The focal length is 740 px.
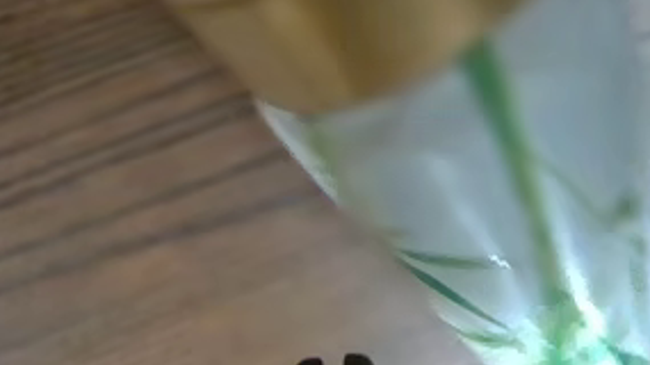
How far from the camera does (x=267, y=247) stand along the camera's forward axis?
0.141 m

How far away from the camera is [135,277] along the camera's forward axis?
133 mm

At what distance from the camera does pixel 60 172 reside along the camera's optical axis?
117mm

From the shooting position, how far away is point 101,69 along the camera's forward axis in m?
0.111

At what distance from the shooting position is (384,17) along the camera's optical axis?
0.287ft

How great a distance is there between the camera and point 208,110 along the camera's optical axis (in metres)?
0.121

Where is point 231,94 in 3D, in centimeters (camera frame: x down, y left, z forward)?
(-1.4, 1.5, 12.1)

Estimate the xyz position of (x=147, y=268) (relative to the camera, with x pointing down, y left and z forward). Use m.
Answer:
(0.015, 0.031, 0.133)

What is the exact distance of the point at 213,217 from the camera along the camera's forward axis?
0.133 metres

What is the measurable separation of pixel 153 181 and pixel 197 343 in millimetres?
39

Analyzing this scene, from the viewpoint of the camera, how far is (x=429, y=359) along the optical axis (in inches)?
7.01

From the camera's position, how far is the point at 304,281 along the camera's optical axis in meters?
0.149

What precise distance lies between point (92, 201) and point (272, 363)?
2.25 inches

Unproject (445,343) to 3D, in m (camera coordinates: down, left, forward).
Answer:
(0.038, -0.029, 0.177)
